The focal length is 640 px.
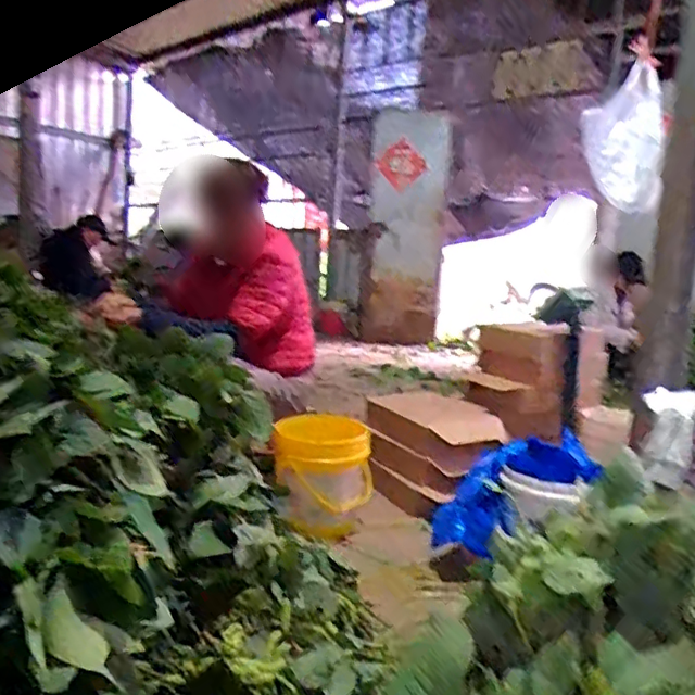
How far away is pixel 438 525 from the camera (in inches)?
56.54

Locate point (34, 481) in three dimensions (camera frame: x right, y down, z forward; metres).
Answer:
(-0.336, 0.144, 0.689)

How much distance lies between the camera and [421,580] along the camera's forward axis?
138.2 cm

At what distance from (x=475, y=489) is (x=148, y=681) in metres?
0.812

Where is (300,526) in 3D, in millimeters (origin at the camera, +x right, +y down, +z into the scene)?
(-115, 436, 1568)

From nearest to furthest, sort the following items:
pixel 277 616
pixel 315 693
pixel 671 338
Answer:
pixel 315 693, pixel 277 616, pixel 671 338

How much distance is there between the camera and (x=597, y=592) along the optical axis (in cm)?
60.8

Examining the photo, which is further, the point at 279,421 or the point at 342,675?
the point at 279,421

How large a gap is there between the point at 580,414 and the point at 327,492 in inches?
32.99

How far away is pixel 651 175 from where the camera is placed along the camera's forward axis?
1491 millimetres

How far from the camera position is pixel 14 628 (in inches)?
23.02

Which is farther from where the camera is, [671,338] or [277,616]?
[671,338]

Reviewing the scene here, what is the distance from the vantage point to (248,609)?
915mm

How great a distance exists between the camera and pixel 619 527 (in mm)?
642

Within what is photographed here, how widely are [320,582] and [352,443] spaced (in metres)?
0.544

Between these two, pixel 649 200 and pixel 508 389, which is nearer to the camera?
pixel 649 200

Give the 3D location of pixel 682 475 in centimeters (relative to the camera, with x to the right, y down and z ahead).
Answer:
(60.8, 23.2, 116.5)

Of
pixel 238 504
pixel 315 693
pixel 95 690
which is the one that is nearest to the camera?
pixel 95 690

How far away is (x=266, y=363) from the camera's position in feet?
5.722

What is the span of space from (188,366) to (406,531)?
0.773m

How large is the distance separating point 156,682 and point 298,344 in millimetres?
1036

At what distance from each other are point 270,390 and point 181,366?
331 mm

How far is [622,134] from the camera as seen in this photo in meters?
1.574
